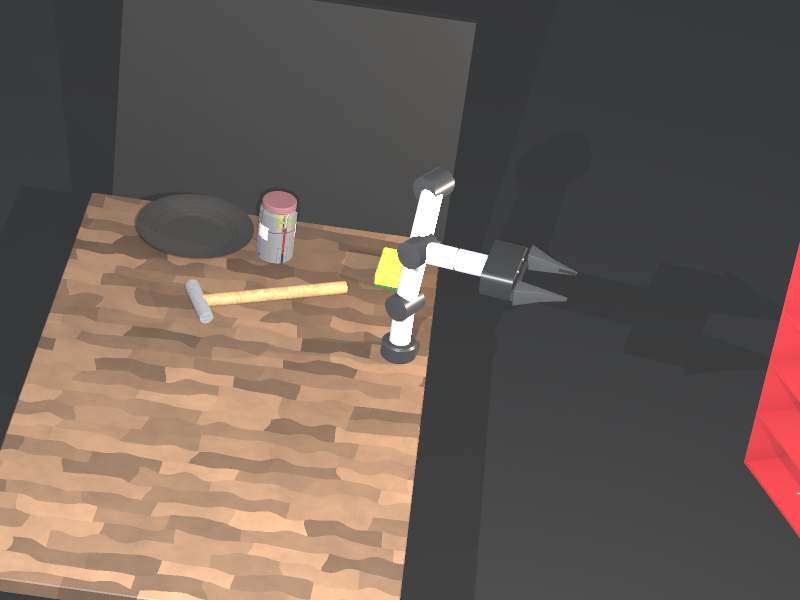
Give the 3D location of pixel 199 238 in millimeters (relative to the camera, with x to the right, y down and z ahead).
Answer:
(-401, -123, 4693)

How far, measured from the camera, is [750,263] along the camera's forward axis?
6609mm

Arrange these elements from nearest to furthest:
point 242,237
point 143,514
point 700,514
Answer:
point 143,514 → point 242,237 → point 700,514

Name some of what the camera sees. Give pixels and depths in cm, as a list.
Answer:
- hammer (256, 295): 452.2 cm
- plate (195, 226): 472.8 cm

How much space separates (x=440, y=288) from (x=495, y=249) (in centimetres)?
219.6

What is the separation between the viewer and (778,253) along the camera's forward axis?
667.1 centimetres

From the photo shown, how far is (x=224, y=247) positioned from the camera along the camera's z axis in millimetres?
4672

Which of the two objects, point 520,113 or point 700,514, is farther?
point 520,113

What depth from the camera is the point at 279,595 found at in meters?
3.853

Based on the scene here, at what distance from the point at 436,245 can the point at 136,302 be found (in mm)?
678

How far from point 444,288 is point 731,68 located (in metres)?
1.720

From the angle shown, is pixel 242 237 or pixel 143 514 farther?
pixel 242 237

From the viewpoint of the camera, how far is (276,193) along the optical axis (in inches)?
182.08

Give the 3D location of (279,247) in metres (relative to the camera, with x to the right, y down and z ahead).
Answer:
(-0.238, -0.104, 4.628)

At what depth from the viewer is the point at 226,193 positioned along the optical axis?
518.3 centimetres

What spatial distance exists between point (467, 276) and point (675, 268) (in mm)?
606

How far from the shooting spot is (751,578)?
547.4cm

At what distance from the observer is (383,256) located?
466.6cm
